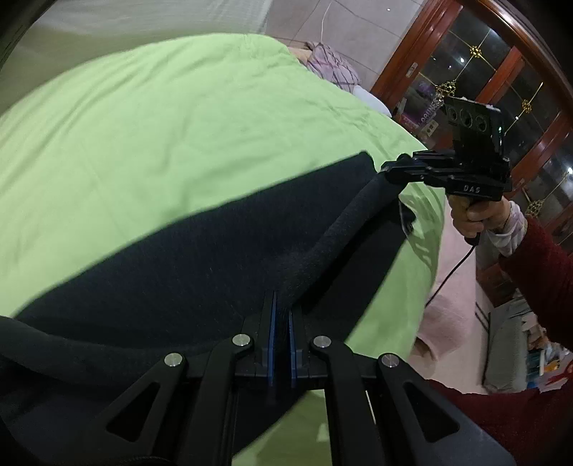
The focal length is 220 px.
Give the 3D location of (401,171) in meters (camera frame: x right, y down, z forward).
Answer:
(0.144, -0.083, 0.231)

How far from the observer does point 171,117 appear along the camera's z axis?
0.841 ft

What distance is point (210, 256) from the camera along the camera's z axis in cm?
16.7

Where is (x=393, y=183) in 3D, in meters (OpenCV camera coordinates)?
(0.146, -0.074, 0.258)

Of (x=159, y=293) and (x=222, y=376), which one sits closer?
(x=222, y=376)

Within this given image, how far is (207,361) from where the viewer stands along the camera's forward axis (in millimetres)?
65

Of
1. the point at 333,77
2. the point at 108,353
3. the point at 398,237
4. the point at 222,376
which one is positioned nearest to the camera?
the point at 222,376

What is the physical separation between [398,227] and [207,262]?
0.24 m

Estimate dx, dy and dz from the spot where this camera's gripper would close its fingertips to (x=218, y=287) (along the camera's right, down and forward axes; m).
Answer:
(-0.048, 0.001, 0.029)

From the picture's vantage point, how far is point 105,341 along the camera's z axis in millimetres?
112

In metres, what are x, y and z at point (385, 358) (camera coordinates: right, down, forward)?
(0.035, 0.041, 0.062)

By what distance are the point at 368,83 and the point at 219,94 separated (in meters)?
1.76

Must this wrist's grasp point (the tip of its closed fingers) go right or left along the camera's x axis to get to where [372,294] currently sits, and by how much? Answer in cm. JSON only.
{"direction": "right", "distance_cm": 9.1}

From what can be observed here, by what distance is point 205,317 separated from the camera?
148mm

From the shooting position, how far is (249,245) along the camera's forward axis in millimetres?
180

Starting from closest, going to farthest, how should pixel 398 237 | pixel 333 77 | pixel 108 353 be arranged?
pixel 108 353 → pixel 398 237 → pixel 333 77

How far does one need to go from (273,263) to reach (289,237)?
2.9cm

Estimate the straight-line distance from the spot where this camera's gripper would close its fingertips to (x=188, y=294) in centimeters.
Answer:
7.2

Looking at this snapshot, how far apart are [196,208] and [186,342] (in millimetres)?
121

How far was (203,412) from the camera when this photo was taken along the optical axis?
0.04m

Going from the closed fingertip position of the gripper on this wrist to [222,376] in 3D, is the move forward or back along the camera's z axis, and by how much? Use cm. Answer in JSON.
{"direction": "back", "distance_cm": 7.4}

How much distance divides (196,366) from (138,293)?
107 mm

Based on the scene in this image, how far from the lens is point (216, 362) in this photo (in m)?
0.06

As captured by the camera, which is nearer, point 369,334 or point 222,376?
point 222,376

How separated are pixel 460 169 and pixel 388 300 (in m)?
0.18

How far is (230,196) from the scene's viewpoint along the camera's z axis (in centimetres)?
21.4
